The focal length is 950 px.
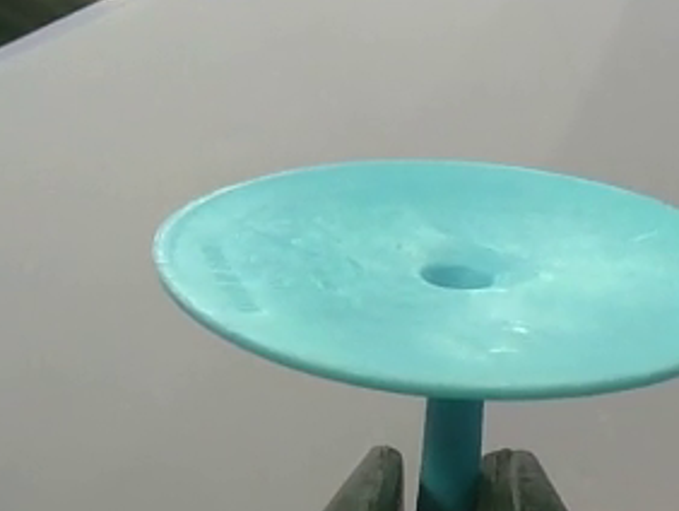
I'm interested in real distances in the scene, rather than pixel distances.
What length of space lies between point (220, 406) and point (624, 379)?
76.1cm

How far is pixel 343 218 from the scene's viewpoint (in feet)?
0.44

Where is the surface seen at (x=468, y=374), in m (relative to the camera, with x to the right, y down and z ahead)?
(0.014, 0.013, 0.101)

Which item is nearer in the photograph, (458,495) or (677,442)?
(458,495)

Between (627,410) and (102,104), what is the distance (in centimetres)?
51.4

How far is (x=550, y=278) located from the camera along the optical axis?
0.12 meters

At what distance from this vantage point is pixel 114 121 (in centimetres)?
84.9

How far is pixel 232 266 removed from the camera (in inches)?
4.69

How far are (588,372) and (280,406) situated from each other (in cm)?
74.5

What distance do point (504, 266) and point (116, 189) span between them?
757mm

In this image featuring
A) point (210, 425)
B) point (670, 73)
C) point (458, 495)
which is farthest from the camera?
point (210, 425)

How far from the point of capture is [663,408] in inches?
30.88

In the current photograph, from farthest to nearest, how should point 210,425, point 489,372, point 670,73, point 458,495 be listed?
point 210,425, point 670,73, point 458,495, point 489,372

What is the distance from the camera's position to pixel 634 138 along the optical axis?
787 millimetres

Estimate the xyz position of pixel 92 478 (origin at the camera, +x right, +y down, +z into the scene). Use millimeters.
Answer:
(-212, 195, 854)

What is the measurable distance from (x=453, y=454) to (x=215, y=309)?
37 millimetres

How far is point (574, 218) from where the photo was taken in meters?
0.13

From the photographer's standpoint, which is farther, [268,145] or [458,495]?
[268,145]

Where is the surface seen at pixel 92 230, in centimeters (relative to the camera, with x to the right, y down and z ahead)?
(-20.4, -1.9, 85.2)

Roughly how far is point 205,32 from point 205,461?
362 millimetres

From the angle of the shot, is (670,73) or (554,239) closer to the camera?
(554,239)

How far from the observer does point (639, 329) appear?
106 mm

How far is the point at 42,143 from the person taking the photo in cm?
85.7
